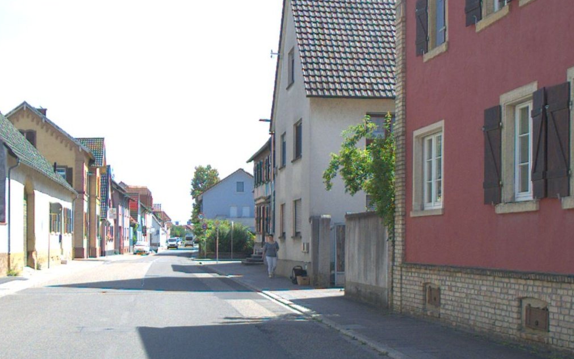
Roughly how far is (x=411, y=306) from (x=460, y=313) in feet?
8.73

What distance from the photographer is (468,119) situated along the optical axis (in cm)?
1530

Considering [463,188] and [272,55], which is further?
[272,55]

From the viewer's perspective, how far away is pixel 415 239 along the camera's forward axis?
58.6 feet

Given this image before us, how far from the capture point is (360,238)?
22437 mm

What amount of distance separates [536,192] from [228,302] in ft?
34.0

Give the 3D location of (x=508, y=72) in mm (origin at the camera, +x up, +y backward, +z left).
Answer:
(1489, -13811, -3256)

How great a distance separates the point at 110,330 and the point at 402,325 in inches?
197

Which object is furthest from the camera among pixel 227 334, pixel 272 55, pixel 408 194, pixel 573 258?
pixel 272 55

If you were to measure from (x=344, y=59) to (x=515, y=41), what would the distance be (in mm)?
18253

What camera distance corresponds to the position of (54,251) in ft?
164

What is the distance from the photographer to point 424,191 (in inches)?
705

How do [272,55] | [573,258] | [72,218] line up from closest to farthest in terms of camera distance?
[573,258] → [272,55] → [72,218]

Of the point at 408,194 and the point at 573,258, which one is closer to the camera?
the point at 573,258

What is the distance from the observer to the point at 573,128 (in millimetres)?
11792

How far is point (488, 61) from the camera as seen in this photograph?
14494 millimetres

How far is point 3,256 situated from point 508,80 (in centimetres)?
2406

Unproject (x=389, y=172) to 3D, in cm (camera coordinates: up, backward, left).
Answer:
(13, -1861, -206)

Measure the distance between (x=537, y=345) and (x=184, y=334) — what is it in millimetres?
5490

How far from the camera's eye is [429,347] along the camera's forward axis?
41.4 feet

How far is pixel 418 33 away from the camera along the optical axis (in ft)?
58.5

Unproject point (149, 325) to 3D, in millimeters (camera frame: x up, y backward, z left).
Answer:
(-2450, -16012, 2429)
